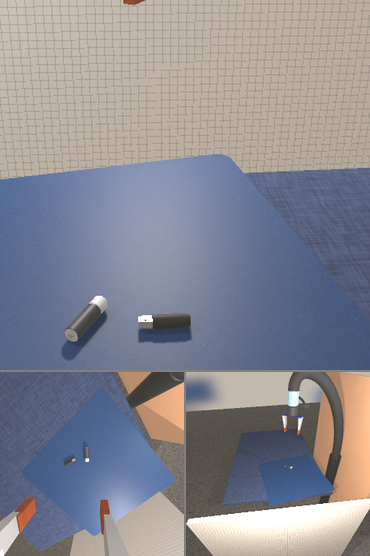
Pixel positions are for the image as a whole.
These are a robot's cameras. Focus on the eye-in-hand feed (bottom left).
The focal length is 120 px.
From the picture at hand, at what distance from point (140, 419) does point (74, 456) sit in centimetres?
83.3

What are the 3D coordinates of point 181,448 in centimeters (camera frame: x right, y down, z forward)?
(82.2, -13.7, 106.7)

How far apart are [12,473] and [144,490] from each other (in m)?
0.515

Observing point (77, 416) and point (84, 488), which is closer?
point (77, 416)

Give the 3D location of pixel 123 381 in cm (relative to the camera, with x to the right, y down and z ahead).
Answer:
(24.5, -64.0, 90.0)

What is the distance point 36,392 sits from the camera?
366 millimetres

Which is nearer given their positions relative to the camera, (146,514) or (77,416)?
(77,416)

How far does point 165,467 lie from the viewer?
1.393 ft

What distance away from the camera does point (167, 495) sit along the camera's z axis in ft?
3.972

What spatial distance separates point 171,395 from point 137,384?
0.292 meters

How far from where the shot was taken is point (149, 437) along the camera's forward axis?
3.431ft

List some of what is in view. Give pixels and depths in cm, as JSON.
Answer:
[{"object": "plug", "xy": [69, 462], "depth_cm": 41.7}, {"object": "battery", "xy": [86, 454], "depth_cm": 40.5}]

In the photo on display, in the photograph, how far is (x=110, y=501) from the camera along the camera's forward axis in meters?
0.474

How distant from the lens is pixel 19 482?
1.512 feet

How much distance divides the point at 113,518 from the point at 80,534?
1.556 ft

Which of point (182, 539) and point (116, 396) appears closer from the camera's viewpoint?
point (116, 396)

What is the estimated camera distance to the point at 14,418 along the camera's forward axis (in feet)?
1.283

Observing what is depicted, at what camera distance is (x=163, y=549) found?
0.485 m
